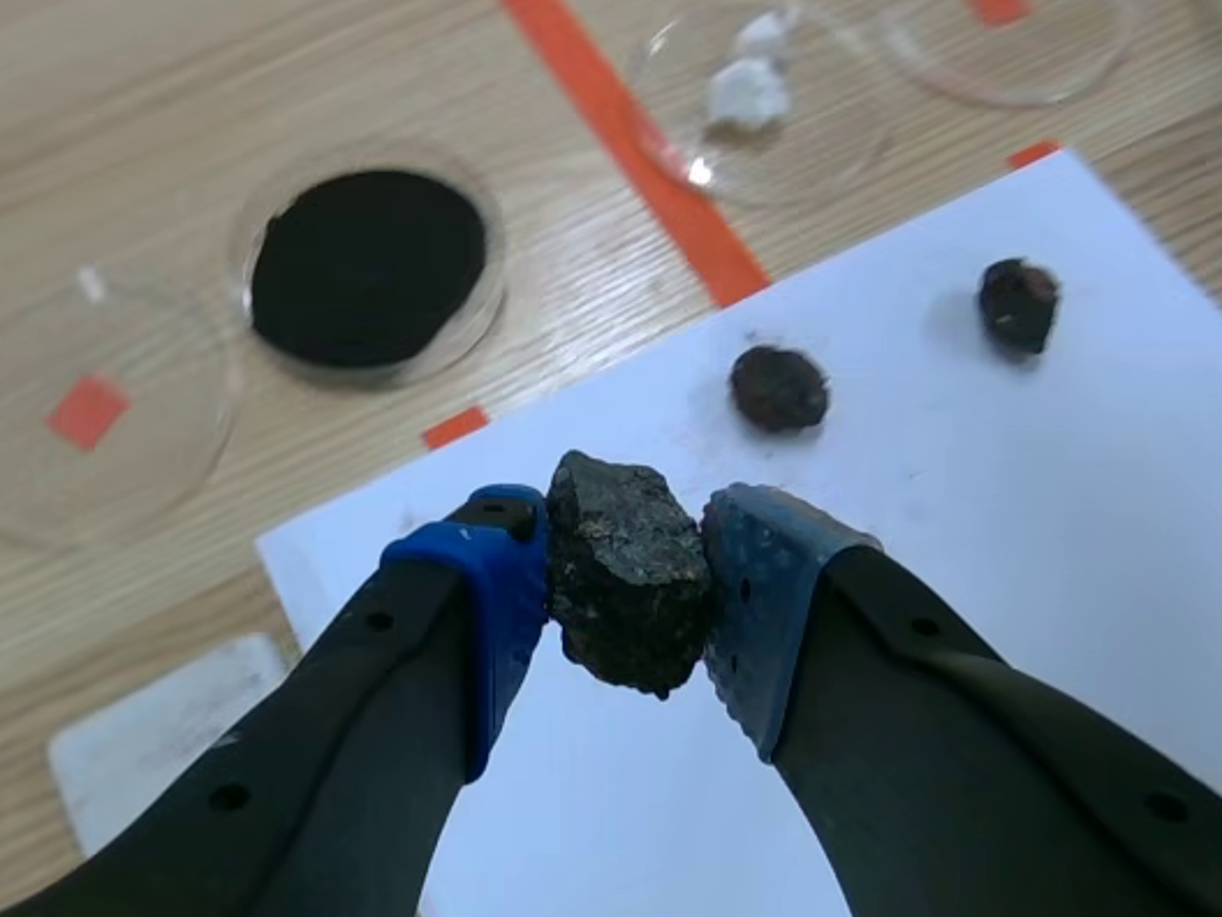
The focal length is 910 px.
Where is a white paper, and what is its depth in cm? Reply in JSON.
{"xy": [1095, 429], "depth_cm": 27.0}
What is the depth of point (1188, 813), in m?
0.07
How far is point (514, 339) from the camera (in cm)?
28.8
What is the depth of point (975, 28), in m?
0.33
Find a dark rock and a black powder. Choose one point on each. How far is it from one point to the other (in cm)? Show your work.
Dark rock: at (626, 563), depth ≈ 13.6 cm
Black powder: at (371, 269), depth ≈ 29.7 cm
Difference in the image plane ≈ 11.5 cm
Depth difference = 29.7 − 13.6 = 16.1 cm
Straight-line distance = √(difference in the image plane² + depth difference²) = √(11.5² + 16.1²) = 19.8 cm
